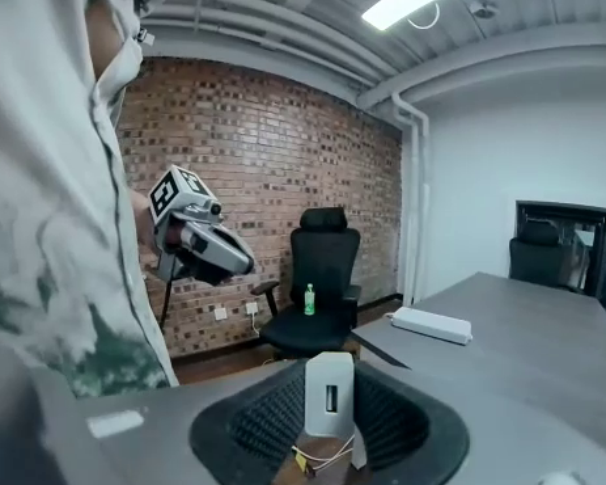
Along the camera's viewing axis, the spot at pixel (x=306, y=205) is 1.70 metres out.
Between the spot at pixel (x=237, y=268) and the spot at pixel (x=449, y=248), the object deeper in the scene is the spot at pixel (x=449, y=248).
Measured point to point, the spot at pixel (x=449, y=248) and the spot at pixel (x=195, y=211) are 2.22 metres apart.
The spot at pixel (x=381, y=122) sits 2.06 metres from the camera.
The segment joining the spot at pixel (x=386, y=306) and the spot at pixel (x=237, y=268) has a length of 2.37 metres.
